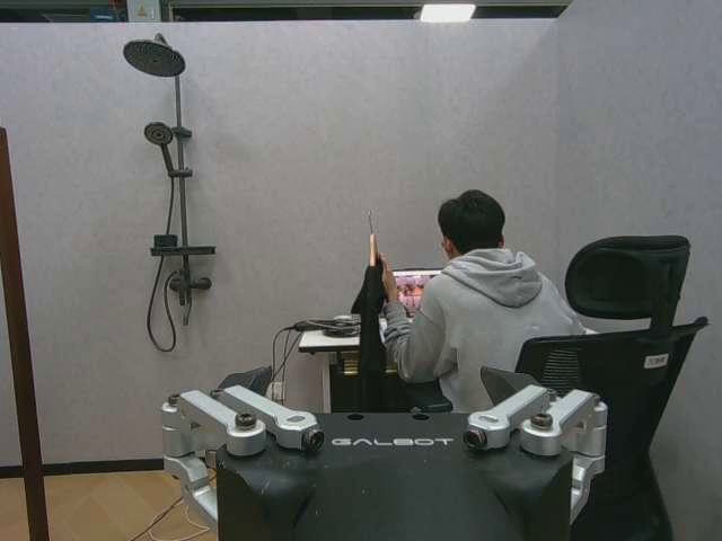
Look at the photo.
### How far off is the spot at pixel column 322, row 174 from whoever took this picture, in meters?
2.200 m

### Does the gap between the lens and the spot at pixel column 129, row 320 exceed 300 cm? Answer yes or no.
no

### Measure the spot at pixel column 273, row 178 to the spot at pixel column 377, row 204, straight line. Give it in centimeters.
53.1 cm

